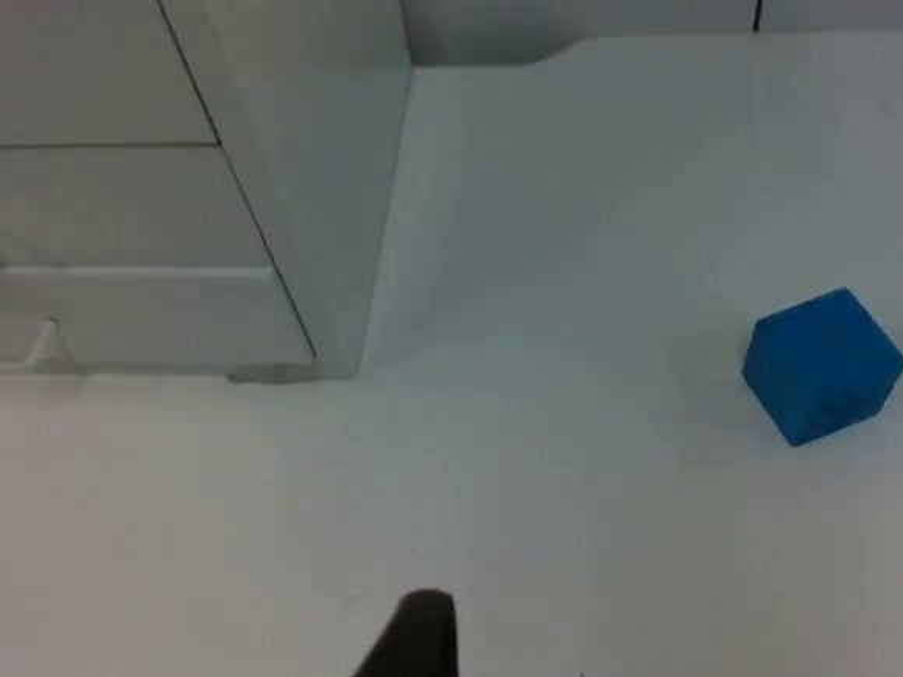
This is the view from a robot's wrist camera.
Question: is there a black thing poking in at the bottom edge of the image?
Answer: Yes, near the middle.

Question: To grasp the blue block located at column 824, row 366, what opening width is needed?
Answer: about 2.7 in

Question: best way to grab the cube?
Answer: Pinch it across two opposite sides.

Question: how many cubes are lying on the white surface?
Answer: There is one cube.

